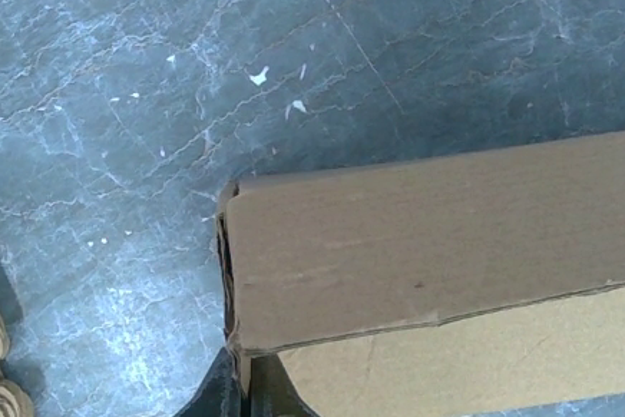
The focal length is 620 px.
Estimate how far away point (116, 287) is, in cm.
33.3
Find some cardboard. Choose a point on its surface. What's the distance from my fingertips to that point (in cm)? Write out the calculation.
Where the fingertips would meet: pixel (248, 361), depth ≈ 14.9 cm
Cardboard: pixel (526, 275), depth ≈ 14.4 cm
Forward = object depth − fingertip depth = 14.4 − 14.9 = -0.5 cm
Right of the fingertips ≈ 6.5 cm
Down from the fingertips ≈ -2.0 cm
Distance = √(forward² + right² + down²) = √((-0.5)² + 6.5² + (-2.0)²) = 6.8 cm
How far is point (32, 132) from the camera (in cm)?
32.1
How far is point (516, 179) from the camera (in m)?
0.153
